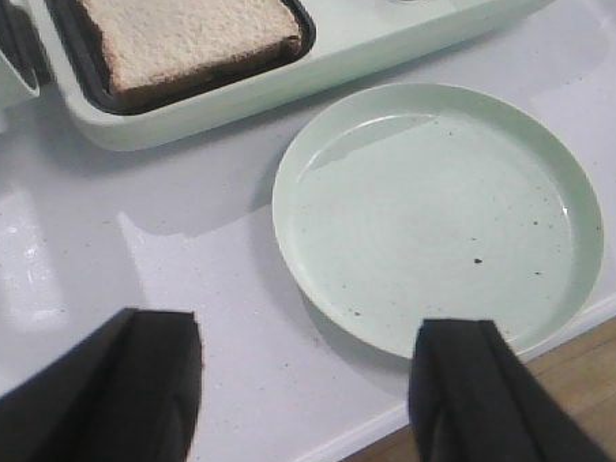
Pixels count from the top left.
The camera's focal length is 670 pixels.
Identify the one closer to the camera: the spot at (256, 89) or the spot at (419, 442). The spot at (419, 442).
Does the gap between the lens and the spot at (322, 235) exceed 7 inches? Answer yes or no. Yes.
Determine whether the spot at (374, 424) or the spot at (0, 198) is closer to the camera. The spot at (374, 424).
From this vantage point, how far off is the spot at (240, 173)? About 16 inches.
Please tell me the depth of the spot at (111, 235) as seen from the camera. About 15 inches.
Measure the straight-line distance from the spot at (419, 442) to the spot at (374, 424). About 9 inches.
